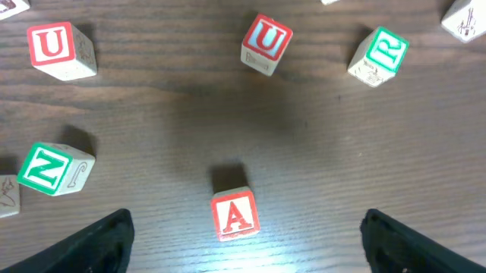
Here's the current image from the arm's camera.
If a person described the red-lettered cube at pixel [235, 212] as being to the left of the wooden cube at pixel [463, 20] here, did they make an error? Format: JSON
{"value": "no"}
Which direction word would mislead someone about where the red-lettered cube at pixel [235, 212] is relative to the wooden cube at pixel [463, 20], left or right? Format: JSON
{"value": "right"}
In pixel coordinates where y counts downward from the top row, which of the red-lettered cube at pixel [235, 212] or the block at pixel [61, 48] has the smaller y value? Format: JSON
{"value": "the block"}
